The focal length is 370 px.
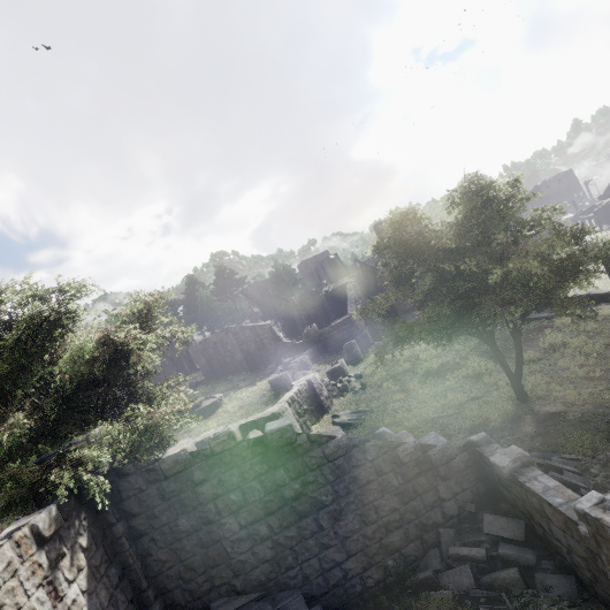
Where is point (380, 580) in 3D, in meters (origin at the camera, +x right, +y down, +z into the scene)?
(1.91, 6.97, 8.94)

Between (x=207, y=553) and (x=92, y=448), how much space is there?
3622 mm

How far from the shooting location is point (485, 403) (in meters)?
16.7

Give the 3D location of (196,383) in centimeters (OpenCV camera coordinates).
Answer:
(-1240, 922, 4281)

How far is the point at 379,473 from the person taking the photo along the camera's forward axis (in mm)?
9173

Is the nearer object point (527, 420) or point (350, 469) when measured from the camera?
point (350, 469)

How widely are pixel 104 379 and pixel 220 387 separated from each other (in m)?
28.8

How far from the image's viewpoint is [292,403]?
67.0 feet

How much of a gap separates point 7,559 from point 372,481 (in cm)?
715

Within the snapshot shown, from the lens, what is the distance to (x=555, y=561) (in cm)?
765

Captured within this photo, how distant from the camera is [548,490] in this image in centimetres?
732

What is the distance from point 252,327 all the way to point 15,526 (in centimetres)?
3497

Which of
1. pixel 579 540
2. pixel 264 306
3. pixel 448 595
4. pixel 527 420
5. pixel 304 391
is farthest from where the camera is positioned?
pixel 264 306

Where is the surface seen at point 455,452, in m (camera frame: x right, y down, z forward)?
(3.98, 3.93, 9.38)

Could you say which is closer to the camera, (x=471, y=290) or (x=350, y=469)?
(x=350, y=469)

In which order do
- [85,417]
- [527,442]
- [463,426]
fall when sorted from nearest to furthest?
1. [85,417]
2. [527,442]
3. [463,426]

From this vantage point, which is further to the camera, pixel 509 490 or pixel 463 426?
pixel 463 426

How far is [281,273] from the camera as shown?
53.9 m

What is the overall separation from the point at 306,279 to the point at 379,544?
211 ft

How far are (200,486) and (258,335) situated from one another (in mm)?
32978

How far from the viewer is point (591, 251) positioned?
13.7m

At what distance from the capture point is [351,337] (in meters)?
37.7

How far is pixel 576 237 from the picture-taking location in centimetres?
1317
